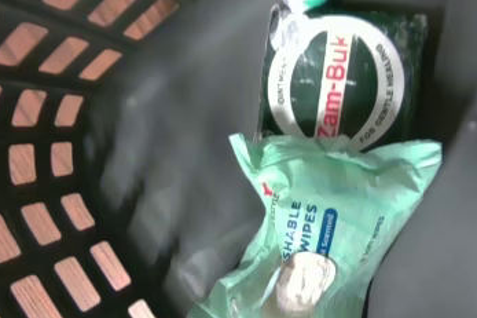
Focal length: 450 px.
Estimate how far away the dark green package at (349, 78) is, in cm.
18.1
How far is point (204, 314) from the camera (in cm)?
21.6
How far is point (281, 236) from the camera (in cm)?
16.6
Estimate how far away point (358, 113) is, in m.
0.18
